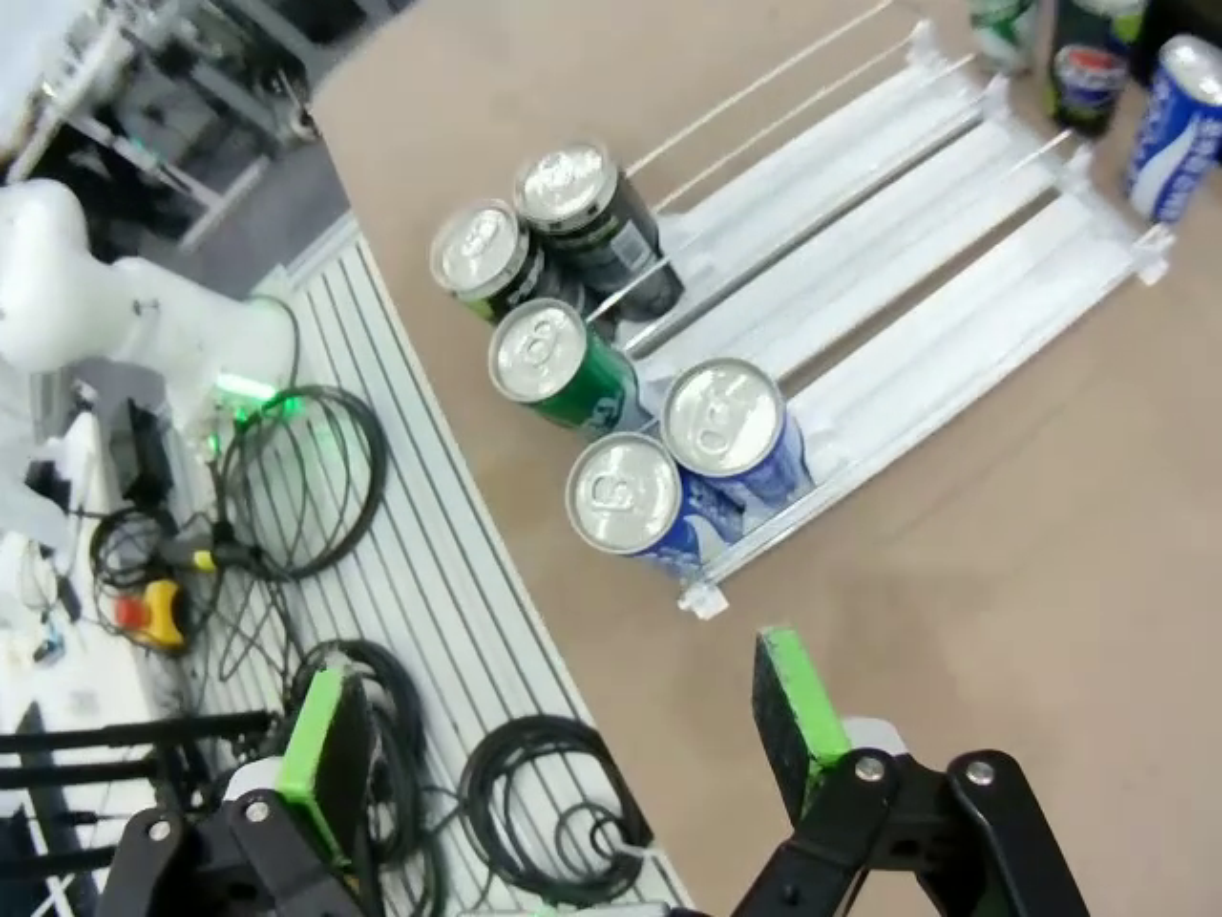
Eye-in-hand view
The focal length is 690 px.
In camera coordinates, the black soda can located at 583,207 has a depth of 31.9 centimetres.
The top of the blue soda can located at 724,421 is 14.3 centimetres above the tabletop.
